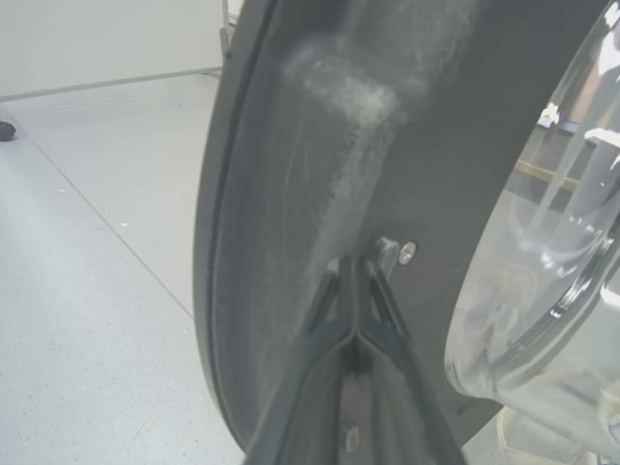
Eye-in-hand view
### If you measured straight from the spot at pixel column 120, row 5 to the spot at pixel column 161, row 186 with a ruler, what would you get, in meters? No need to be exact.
about 0.79 meters

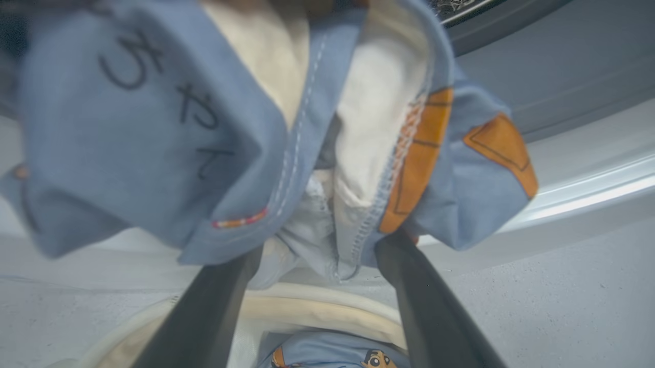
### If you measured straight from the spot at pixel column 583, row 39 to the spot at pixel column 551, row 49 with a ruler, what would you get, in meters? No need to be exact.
about 0.01 meters

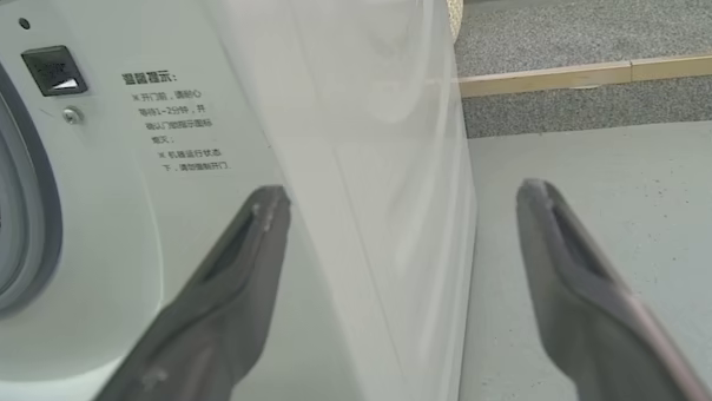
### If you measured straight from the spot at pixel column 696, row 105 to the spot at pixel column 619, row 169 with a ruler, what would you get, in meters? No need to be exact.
about 0.18 meters

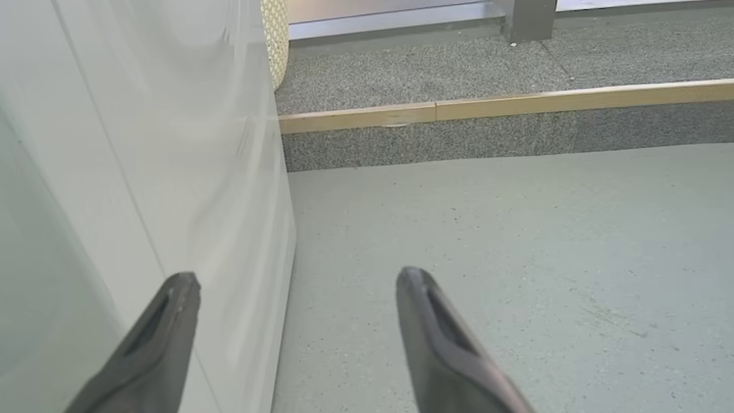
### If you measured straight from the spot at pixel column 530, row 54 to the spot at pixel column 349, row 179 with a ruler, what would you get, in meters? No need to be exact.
about 0.43 meters

